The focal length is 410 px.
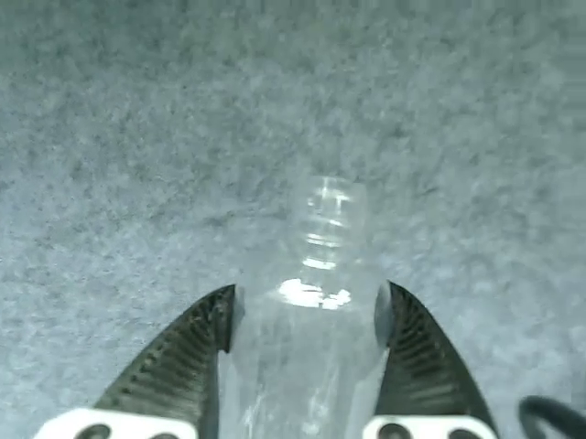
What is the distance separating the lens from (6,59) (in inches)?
8.27

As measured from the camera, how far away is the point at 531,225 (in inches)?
6.78

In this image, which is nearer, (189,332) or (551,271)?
(189,332)

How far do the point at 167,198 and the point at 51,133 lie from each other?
0.069 m

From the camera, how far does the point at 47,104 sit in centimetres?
20.7

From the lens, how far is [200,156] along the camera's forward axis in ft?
0.639

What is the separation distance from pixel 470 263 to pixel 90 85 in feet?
0.645

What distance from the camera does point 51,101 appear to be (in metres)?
0.207

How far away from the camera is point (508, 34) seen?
0.559 ft

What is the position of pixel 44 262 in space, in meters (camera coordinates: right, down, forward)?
(-0.131, 0.022, 0.211)

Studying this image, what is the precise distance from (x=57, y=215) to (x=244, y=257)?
0.100m

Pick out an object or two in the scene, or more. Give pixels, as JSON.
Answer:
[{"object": "clear bottle", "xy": [323, 266]}]

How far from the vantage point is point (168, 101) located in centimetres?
19.6

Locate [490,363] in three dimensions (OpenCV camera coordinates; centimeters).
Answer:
(8.0, 6.1, 17.7)

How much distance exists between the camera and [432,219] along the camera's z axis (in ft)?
0.587

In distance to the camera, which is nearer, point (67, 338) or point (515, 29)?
point (515, 29)
